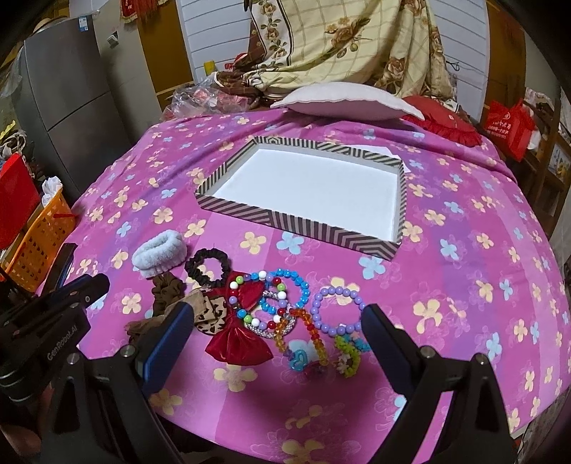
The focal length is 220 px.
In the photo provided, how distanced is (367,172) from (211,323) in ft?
1.251

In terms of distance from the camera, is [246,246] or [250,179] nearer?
[246,246]

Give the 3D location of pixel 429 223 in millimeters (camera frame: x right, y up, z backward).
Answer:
(257, 34, -299)

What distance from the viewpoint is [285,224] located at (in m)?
0.306

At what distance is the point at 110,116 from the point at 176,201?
129.9 centimetres

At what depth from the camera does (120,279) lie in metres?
0.299

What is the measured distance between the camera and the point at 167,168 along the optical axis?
47.0 centimetres

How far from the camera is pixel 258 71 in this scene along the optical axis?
0.774 metres

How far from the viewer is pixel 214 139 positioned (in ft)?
1.927

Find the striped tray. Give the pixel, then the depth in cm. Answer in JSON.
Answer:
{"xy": [307, 225], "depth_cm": 28.7}

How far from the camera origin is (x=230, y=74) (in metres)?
0.821

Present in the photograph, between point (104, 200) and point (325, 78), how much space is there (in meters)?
0.933

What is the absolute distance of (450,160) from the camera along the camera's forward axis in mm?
423

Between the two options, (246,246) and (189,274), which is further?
(246,246)

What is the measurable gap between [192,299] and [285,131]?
50.2 cm

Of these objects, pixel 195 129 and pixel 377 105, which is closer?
pixel 377 105

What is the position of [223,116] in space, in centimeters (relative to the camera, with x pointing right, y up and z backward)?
(-20.4, 50.5, -73.8)

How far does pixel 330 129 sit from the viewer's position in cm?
52.4
